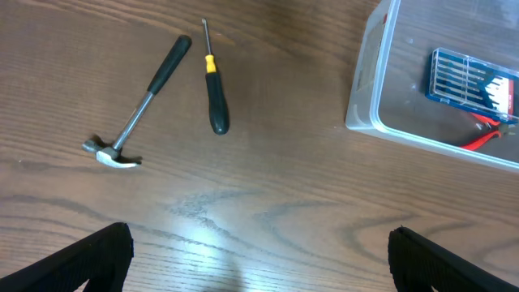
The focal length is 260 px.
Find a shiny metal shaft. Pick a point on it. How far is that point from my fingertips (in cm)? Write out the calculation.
Where the fingertips would meet: pixel (258, 239), depth ≈ 9.5 cm
Shiny metal shaft: pixel (139, 110), depth ≈ 32.5 cm
Ahead = object depth - fingertip depth = 32.5 - 9.5 = 23.0 cm
Right of the fingertips ≈ -15.0 cm
Down from the fingertips ≈ -7.8 cm
Straight-line distance = √(ahead² + right² + down²) = √(23.0² + (-15.0)² + (-7.8)²) = 28.5 cm
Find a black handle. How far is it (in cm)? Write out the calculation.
Position in the image: (182, 44)
Edges: (151, 92), (187, 36)
Span in the image = √((187 - 151)² + (92 - 36)²) = 67 px
Actual span ≈ 8.3 cm
Depth = focal length × actual span / span in the image = 260 × 8.3 / 67 = 32.2 cm
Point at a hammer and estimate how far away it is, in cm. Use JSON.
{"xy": [107, 151], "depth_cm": 31.1}
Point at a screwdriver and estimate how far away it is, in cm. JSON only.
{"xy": [219, 110], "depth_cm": 32.3}
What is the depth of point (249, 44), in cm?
34.2
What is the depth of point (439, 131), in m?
0.362
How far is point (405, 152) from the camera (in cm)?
35.9
